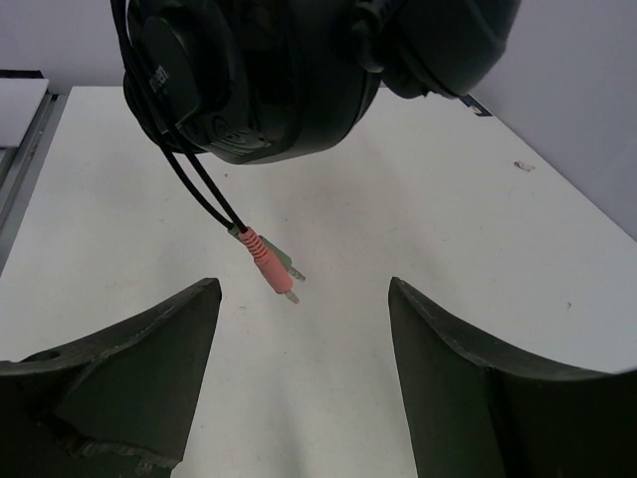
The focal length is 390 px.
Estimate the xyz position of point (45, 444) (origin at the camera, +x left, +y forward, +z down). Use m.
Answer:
(0.042, 0.059, 0.031)

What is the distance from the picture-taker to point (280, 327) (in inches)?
13.31

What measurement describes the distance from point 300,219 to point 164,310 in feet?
1.105

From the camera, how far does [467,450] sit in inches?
2.96

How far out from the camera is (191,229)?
408 millimetres

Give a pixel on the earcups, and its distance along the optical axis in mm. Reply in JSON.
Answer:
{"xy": [269, 80], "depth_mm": 87}

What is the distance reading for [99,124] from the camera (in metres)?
0.527

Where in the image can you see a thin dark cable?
(214, 189)

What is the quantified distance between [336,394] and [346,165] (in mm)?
319

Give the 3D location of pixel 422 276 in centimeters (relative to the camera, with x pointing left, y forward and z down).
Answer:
(-10.6, 40.1, 3.2)

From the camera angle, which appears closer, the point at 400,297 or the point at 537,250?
the point at 400,297

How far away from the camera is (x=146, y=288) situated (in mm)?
350

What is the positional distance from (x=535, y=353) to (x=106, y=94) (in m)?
0.659

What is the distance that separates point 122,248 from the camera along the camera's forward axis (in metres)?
0.378

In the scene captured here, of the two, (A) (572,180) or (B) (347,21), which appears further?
(A) (572,180)

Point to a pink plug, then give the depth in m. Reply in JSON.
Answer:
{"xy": [267, 262], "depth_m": 0.150}

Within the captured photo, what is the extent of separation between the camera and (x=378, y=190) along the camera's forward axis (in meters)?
0.497

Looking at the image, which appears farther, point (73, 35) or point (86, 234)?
point (73, 35)

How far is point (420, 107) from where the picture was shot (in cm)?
68.9

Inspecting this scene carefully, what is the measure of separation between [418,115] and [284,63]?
2.088 feet
